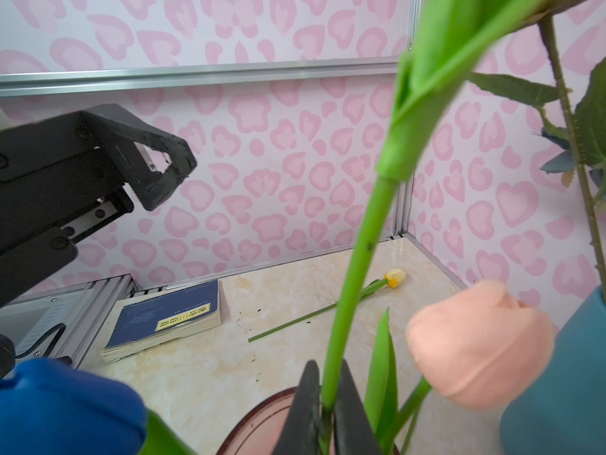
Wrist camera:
Range to point (242,405)? 36.5 cm
Which object has the greater depth, point (172,232) or point (544,102)? point (172,232)
how far is point (524,251) from point (544,102) in real life 33.0 cm
I want to know how far point (66,163) is from the camera. 16.6 cm
For this image, determine the depth of point (507,388). 7.3 cm
Estimate how far from the lens point (587,287) is. 31.0 cm
